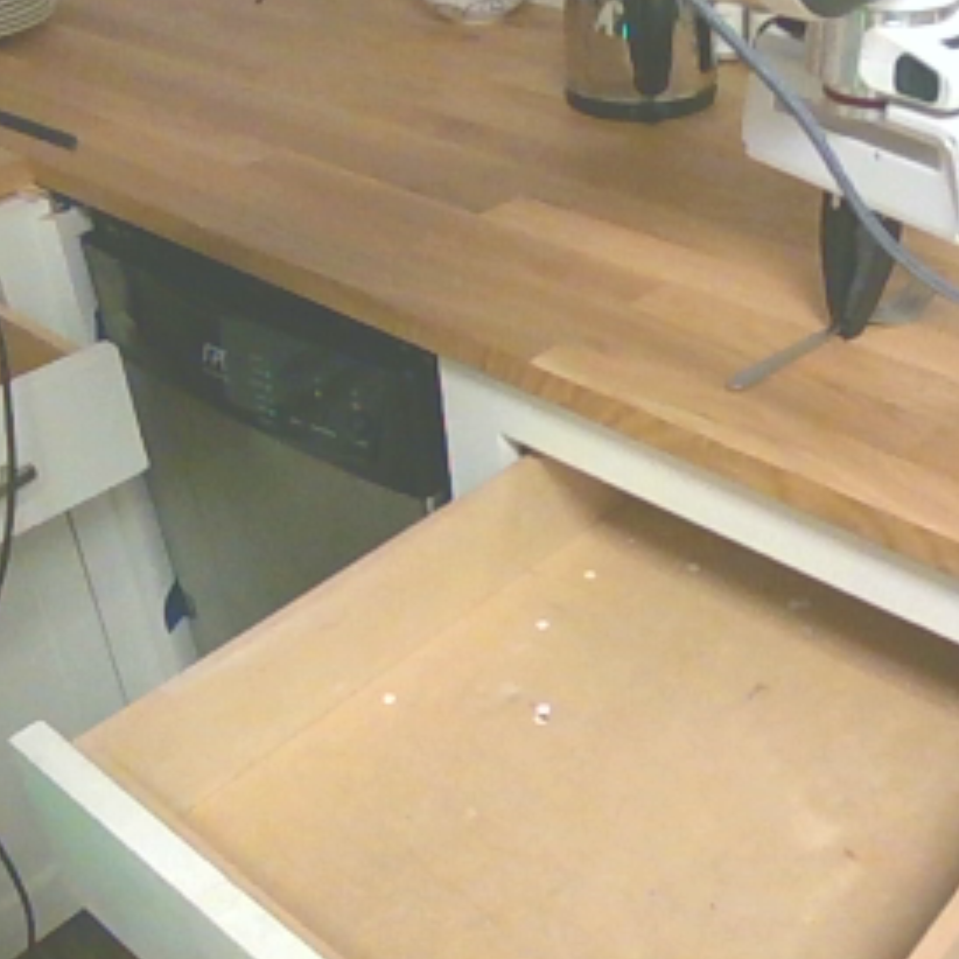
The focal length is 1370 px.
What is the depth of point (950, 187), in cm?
77.3
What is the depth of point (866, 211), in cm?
84.3
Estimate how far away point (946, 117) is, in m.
0.750
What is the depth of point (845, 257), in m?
0.871
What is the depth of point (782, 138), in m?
0.873
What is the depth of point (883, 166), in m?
0.809
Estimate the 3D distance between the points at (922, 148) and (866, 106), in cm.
4.2
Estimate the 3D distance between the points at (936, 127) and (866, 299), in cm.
14.6
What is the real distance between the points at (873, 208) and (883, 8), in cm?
12.5
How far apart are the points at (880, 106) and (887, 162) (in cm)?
3.3
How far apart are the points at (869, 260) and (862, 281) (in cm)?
1.6
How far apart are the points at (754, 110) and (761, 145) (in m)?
0.023
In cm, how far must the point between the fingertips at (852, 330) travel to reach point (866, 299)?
3.4
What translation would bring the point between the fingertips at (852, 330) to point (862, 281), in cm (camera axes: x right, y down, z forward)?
0.1, -2.8, -3.8
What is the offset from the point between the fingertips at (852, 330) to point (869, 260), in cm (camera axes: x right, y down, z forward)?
0.3, -4.0, -4.9
